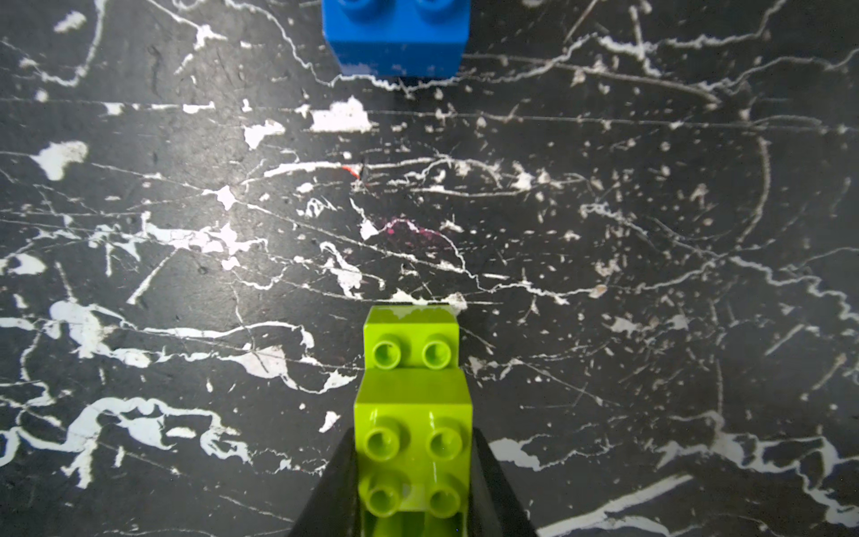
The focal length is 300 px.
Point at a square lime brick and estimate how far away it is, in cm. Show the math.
Pixel: (410, 334)
Opposite edges: (363, 337), (458, 337)
Size in pixels = 458 - 363 = 95 px
Actual size ≈ 2.8 cm
Depth = focal length · actual size / size in pixels = 300 · 2.8 / 95 = 8.8 cm
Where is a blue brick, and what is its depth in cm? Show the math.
Pixel: (389, 38)
Opposite edges: (326, 38), (467, 38)
Size in pixels = 467 - 326 = 141 px
Actual size ≈ 3.1 cm
Depth = focal length · actual size / size in pixels = 300 · 3.1 / 141 = 6.6 cm
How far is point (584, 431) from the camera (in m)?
0.13
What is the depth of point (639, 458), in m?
0.13
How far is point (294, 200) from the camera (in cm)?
11.0
